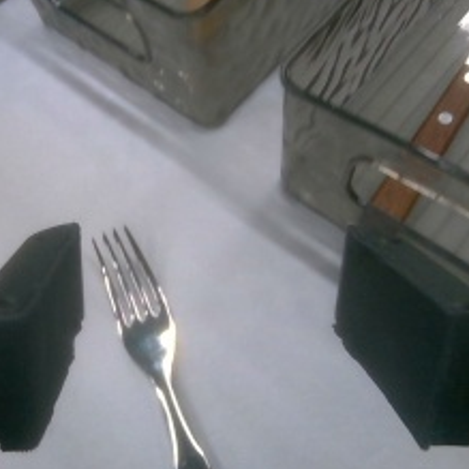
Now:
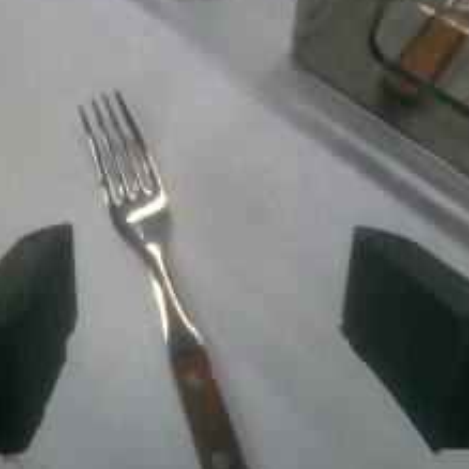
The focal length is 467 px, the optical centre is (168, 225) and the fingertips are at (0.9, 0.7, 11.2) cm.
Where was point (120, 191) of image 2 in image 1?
[132, 318]
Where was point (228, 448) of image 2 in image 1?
out of view
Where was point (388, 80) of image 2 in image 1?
[367, 216]
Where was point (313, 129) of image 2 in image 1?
[305, 254]
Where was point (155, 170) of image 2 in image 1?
[163, 298]
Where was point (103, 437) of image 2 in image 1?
out of view
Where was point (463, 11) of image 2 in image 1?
[416, 178]
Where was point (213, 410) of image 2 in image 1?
out of view
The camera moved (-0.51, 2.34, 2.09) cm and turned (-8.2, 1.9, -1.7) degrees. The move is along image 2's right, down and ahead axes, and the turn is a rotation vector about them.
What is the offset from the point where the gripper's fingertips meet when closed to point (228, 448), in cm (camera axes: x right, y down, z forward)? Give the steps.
Same point in image 1: out of view, so can't triangulate
Estimated depth ≈ 15.4 cm
Right of the camera = (x - centre x) * depth / focal length = (228 - 168) * 15.4 / 467 = 2.0 cm
Down from the camera = (y - centre y) * depth / focal length = (448 - 225) * 15.4 / 467 = 7.4 cm
From the fingertips = (right, down, depth) - fingertips = (2.0, 7.4, 15.4) - (0.9, 0.7, 11.2) = (1.1, 6.7, 4.2) cm
Is that point where the fingertips would close? no
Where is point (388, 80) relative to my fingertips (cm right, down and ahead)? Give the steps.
Same point in image 1: (367, 216)
Lens distortion: small
With the camera's turn undone = (367, 216) rotated by (8.2, -1.9, 1.7) degrees = (352, 155)
Disparity in y = 155 - 80 = 75 px
Pixels from centre = 155 - 225 = -70 px
Depth = (focal length * move down - pixels from centre * move ahead) / disparity = (467 * 2.34 - (-70) * 2.09) / 75 = (1092.78 - (-146.3)) / 75 = 1239.08 / 75 = 16.5 cm
Right of the camera = (x - centre x) * depth / focal length = (388 - 168) * 16.5 / 467 = 7.8 cm
Down from the camera = (y - centre y) * depth / focal length = (80 - 225) * 16.5 / 467 = -5.1 cm
From the fingertips = (right, down, depth) - fingertips = (7.8, -5.1, 16.5) - (0.9, 0.7, 11.2) = (6.9, -5.8, 5.3) cm
Is that point where the fingertips would close? no
